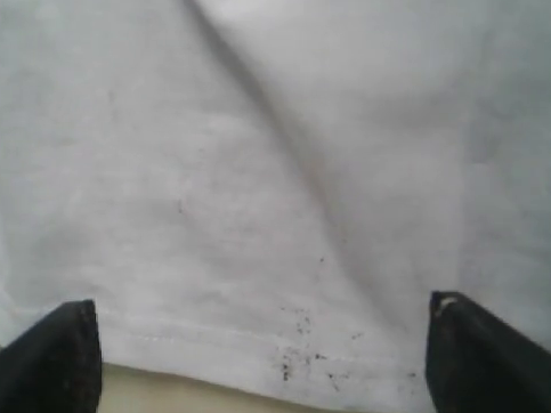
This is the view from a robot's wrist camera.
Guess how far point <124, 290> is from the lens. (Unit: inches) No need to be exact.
8in

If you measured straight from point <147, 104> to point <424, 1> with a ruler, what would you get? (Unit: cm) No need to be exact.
8cm

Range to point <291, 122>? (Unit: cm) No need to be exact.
16cm

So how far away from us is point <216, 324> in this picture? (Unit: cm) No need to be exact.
19cm

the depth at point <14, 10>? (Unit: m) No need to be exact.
0.17m

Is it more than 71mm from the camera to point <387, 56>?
yes

